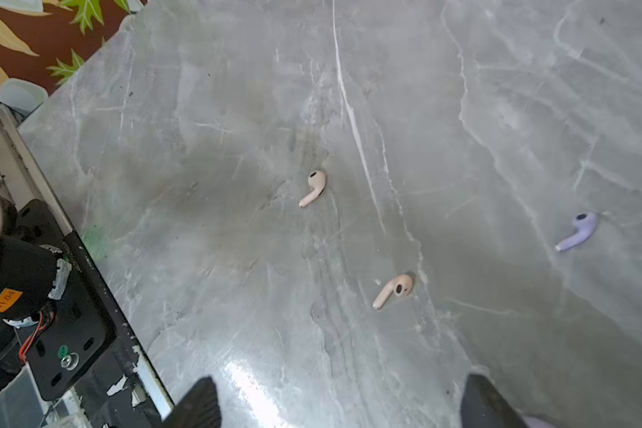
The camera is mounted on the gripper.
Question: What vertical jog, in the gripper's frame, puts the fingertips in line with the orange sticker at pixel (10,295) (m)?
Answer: down 0.128

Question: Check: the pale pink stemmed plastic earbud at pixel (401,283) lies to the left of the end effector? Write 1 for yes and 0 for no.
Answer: 0

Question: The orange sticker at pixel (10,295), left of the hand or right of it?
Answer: left

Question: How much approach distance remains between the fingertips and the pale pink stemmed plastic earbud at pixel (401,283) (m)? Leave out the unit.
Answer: 0.149

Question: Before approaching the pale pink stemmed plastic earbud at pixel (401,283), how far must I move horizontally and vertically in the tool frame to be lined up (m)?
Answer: right 0.047; down 0.092

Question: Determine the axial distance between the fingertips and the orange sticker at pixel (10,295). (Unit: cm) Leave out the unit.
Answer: 17.5

